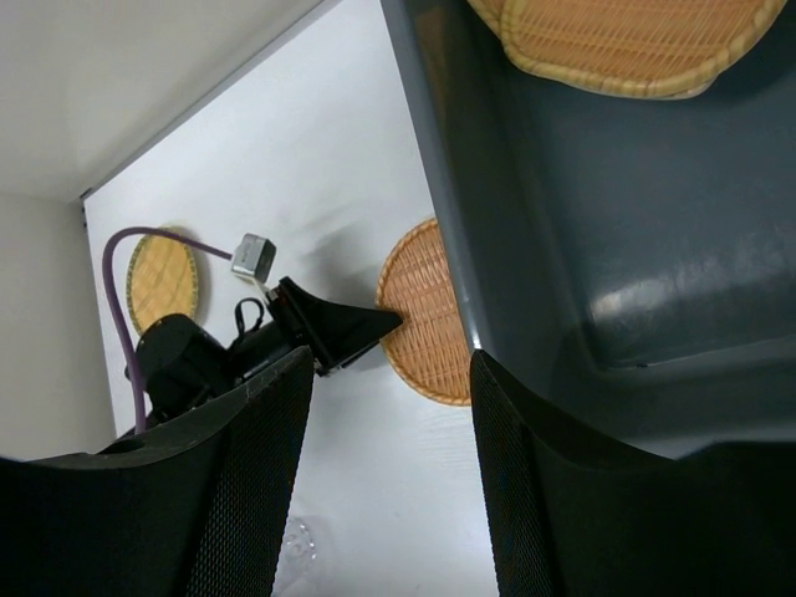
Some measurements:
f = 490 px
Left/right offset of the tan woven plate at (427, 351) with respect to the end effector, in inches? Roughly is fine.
1 right
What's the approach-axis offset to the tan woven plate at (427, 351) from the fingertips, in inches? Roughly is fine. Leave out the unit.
7
